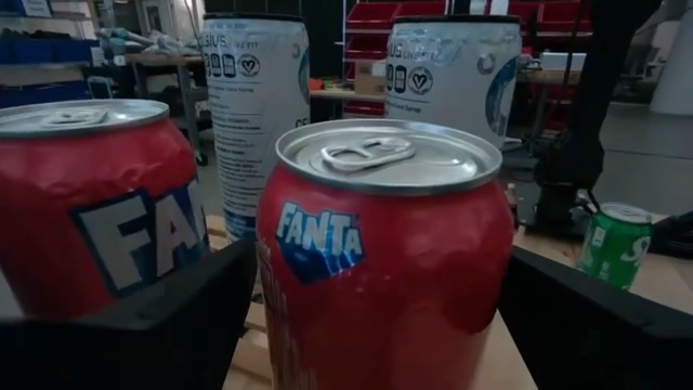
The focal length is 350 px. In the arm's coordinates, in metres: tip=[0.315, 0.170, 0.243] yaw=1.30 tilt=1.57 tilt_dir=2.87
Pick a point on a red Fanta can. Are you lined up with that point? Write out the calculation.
Red Fanta can: at (386, 255)
Spot straight below the gripper: (381, 259)
Offset right in the image ~ -0.003 m
Offset up in the image ~ -0.036 m
Image right, in the arm's axes = (cos(yaw), sin(yaw)) = (cos(1.30), sin(1.30)) = (0.267, 0.964)
Image up, in the arm's axes = (-sin(yaw), cos(yaw)) = (-0.964, 0.267)
Move = offset right * image right + offset up * image up = -0.003 * (0.267, 0.964) + (-0.036) * (-0.964, 0.267) = (0.034, -0.013) m
Target = tip + move = (0.315, 0.170) + (0.034, -0.013) = (0.349, 0.157) m
Length of the move = sqrt(0.034**2 + (-0.013)**2) = 0.036 m
Lined up (within 0.02 m)? 0.036 >= 0.02, so no
